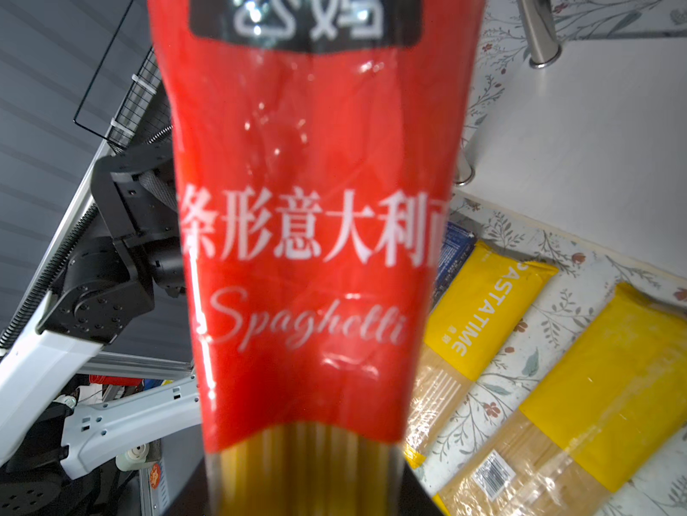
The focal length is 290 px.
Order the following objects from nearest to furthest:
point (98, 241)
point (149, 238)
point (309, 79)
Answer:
point (309, 79)
point (149, 238)
point (98, 241)

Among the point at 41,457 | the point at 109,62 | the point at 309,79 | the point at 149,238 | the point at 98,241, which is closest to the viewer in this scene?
the point at 309,79

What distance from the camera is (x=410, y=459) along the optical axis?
372 mm

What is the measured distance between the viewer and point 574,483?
0.290m

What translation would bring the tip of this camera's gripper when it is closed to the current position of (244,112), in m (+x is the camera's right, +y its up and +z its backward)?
(-0.003, 0.072, 0.046)

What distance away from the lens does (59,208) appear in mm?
430

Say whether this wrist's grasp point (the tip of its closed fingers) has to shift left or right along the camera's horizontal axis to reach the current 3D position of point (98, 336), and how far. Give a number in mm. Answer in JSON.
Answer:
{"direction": "left", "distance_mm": 209}

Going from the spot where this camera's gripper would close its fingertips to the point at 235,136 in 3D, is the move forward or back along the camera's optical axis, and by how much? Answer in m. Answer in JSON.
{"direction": "back", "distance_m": 0.046}

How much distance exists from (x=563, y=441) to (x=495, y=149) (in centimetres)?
29.7

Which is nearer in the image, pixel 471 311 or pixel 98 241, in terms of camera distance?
pixel 98 241

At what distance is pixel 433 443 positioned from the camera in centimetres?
38.1

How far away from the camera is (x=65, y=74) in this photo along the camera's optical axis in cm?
36.6

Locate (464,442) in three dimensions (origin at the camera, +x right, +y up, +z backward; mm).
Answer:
(137, -201, -365)

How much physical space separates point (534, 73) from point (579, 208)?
0.594 ft

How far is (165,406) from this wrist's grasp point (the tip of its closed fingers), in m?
0.374

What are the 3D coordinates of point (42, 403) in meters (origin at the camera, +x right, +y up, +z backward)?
(-0.295, -0.135, -0.247)

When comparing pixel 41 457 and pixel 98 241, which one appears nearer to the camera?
pixel 98 241

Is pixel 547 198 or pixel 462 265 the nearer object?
pixel 547 198

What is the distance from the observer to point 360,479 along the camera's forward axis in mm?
62

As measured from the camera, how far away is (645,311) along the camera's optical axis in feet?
0.992

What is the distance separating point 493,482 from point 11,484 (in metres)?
0.494

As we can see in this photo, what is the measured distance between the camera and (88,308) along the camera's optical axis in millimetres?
214

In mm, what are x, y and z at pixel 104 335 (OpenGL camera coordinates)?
(-219, -66, -237)

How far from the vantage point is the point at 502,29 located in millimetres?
512

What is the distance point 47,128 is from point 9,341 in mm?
334

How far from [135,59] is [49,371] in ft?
1.419

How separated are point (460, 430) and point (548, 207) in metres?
0.256
